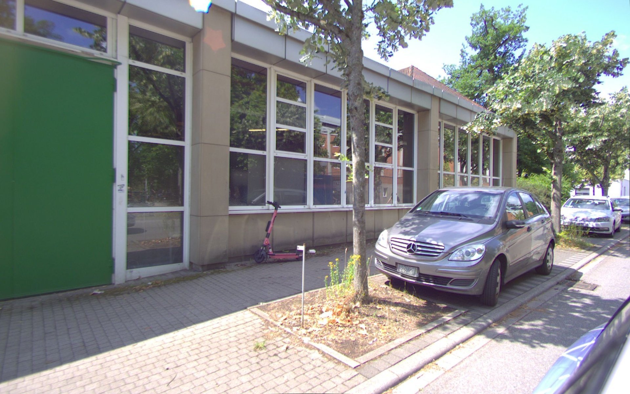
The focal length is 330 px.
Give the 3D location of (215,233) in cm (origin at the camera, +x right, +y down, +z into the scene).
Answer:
(-170, 70, 584)

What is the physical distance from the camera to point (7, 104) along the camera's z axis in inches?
174

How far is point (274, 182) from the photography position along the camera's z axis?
24.3 feet

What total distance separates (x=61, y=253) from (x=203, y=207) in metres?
2.11

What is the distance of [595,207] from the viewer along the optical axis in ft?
40.6

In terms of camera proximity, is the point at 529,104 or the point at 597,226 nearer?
the point at 529,104

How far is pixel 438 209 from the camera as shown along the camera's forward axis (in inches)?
216

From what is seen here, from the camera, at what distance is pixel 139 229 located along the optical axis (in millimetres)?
5820

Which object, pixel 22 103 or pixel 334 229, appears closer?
pixel 22 103

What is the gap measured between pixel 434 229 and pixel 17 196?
229 inches

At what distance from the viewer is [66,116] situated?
4843 millimetres

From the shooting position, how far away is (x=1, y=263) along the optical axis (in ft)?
14.4

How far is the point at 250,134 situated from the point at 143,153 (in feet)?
69.4

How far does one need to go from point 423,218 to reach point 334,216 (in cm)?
332

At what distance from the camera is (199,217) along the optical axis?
570cm

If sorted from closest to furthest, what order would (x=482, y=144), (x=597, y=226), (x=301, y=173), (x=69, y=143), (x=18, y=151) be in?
(x=18, y=151) → (x=69, y=143) → (x=301, y=173) → (x=597, y=226) → (x=482, y=144)

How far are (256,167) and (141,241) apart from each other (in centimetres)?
263

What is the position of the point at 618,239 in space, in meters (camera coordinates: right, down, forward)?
(10.24, 1.49, 10.84)

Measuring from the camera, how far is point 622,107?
14.3 meters

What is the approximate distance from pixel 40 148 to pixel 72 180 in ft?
1.86

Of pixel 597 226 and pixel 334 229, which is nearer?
pixel 334 229

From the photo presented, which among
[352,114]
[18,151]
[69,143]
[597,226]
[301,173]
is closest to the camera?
[352,114]

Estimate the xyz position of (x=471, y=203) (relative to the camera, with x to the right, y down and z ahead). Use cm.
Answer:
(363, 23, 735)
